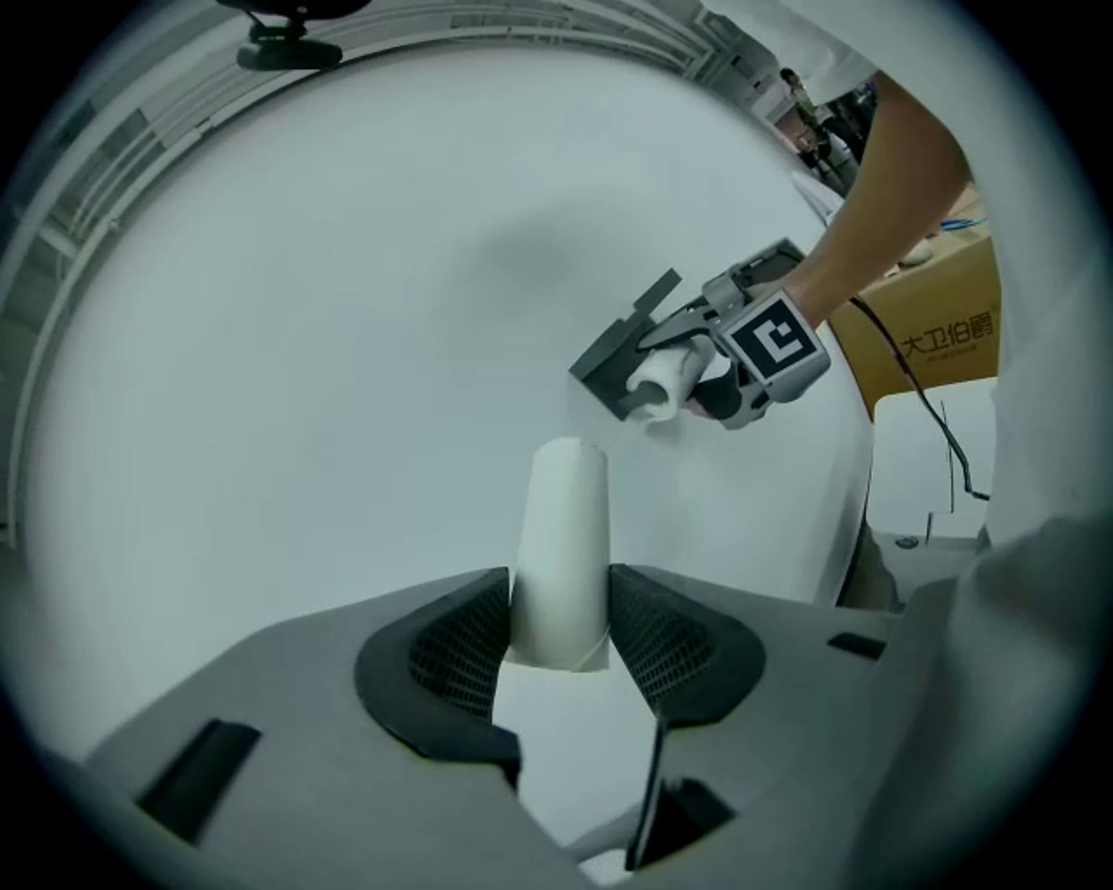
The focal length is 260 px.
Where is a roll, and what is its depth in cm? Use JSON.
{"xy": [562, 572], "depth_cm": 9.3}
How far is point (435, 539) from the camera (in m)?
0.285
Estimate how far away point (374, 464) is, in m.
0.274
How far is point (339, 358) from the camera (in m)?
0.268
